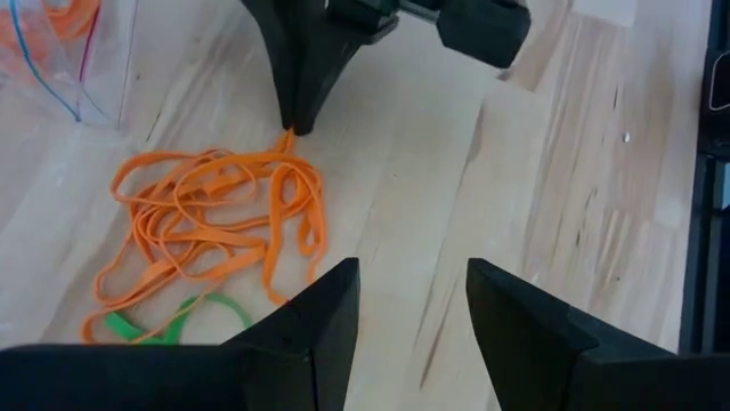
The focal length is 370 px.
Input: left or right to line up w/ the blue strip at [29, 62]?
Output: Left.
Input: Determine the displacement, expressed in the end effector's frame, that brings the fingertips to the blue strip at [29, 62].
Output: 206 mm to the left / 63 mm up / 130 mm forward.
